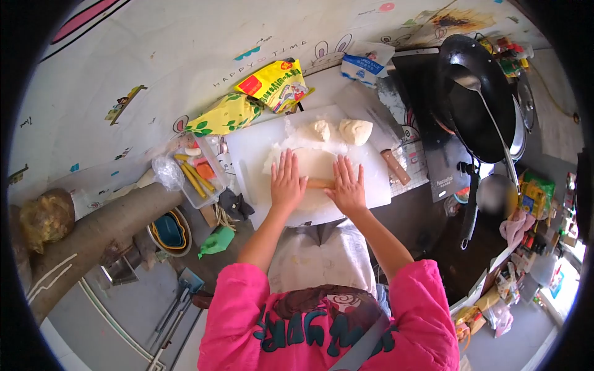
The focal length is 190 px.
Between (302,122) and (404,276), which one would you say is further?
(302,122)

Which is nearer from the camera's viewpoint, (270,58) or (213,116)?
(270,58)

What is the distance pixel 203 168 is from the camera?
1.723ft

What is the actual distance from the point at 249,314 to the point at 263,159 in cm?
40.3

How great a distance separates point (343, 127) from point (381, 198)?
0.236 m

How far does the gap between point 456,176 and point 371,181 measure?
286mm

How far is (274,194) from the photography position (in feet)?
1.617

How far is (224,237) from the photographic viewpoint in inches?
46.46

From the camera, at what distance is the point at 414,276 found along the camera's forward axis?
10.61 inches

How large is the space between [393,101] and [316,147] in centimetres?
27.6

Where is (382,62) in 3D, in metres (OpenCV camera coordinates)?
(0.211, -0.340, 0.362)

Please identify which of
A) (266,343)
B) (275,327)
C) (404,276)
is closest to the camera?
(266,343)

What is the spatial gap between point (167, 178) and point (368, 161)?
23.50 inches

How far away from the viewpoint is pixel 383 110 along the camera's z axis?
467mm

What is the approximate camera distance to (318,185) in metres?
0.510

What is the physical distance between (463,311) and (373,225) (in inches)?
47.85

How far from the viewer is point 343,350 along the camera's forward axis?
0.653ft

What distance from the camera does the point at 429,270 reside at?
10.64 inches

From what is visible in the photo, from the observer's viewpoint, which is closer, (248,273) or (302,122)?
(248,273)

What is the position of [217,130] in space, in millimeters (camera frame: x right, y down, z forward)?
(-189, -150, 392)

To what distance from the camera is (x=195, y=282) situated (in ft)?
4.836

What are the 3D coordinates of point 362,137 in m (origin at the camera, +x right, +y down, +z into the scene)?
(0.160, -0.150, 0.455)

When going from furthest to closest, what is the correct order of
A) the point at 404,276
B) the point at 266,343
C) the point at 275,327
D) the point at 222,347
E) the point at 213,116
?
the point at 213,116
the point at 404,276
the point at 275,327
the point at 266,343
the point at 222,347
